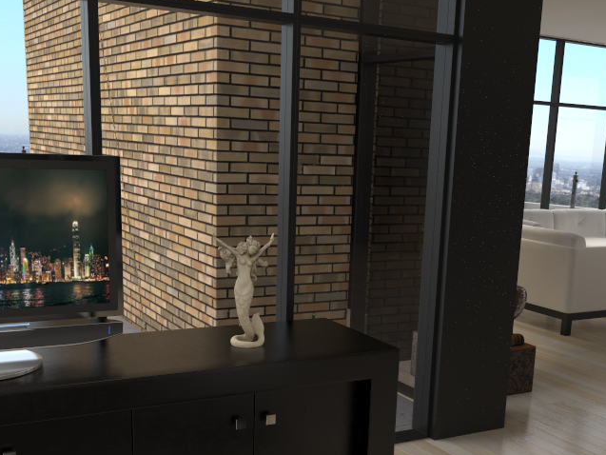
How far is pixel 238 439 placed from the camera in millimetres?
3116

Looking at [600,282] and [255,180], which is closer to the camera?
[255,180]

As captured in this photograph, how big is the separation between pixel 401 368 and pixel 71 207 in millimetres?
2019

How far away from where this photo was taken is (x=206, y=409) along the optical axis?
3.04 meters

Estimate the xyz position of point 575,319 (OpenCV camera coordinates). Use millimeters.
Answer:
(2304, 763, 6940)

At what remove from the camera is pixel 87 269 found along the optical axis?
302cm

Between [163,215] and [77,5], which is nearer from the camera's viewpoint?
[77,5]

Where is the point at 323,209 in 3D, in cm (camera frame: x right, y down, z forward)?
(10, -8, 399)

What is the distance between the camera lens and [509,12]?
13.9 ft

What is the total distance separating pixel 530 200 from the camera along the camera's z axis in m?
9.81

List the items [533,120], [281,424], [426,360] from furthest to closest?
[533,120] > [426,360] > [281,424]

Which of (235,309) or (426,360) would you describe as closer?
(235,309)

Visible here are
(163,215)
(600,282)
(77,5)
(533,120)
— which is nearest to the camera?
(77,5)

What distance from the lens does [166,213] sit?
3639 millimetres

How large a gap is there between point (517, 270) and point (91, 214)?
239cm

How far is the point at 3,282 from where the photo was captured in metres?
2.89

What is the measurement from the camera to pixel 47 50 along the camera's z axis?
337cm

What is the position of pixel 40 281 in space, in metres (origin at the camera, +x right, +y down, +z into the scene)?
(-0.89, 0.19, 2.95)

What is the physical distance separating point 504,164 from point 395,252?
0.74 meters

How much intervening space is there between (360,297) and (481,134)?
1.02 metres

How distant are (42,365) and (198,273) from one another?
96 centimetres

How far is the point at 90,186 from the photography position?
2997mm

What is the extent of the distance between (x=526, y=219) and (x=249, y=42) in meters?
6.28
